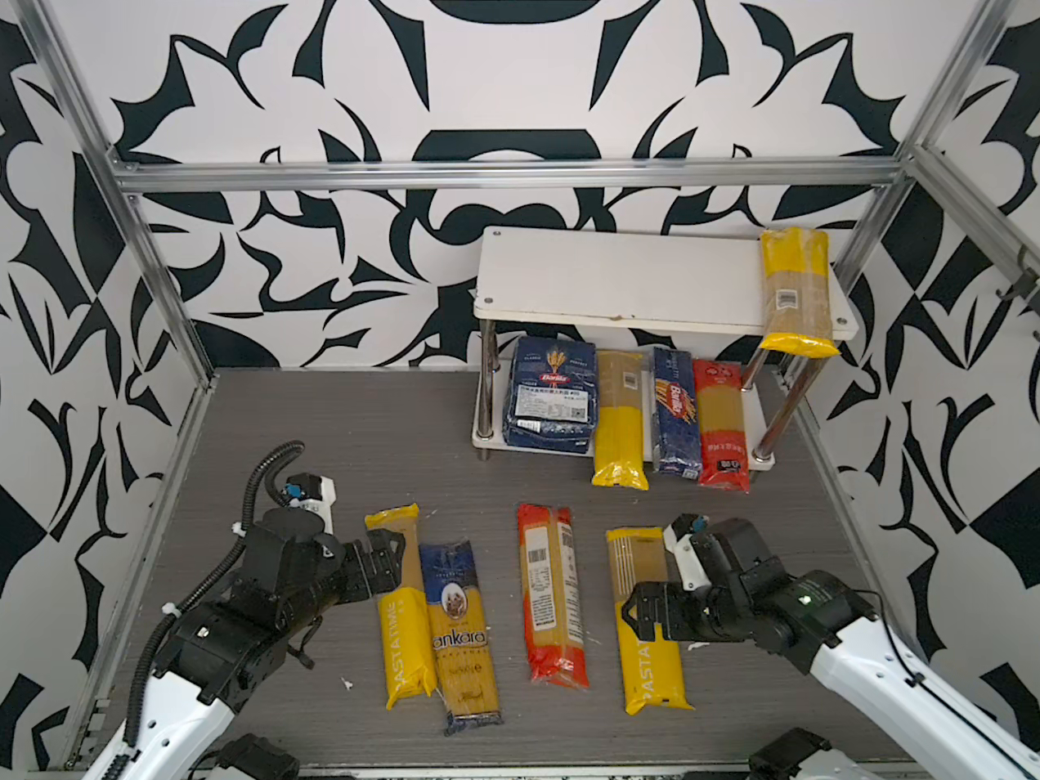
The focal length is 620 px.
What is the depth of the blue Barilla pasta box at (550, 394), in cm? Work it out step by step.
Edge pixels: (506, 391), (595, 396)
Physical span: about 14.6 cm
Span in the image = sqrt((595 - 506)^2 + (396 - 391)^2) = 89 px
Distance from the camera = focal length * physical span / span in the image = 620 * 14.6 / 89 = 101.7 cm
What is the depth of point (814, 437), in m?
1.200
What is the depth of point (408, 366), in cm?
127.7
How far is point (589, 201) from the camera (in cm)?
101.2
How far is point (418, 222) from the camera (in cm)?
103.8
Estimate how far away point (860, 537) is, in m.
1.052
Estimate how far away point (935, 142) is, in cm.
90.0
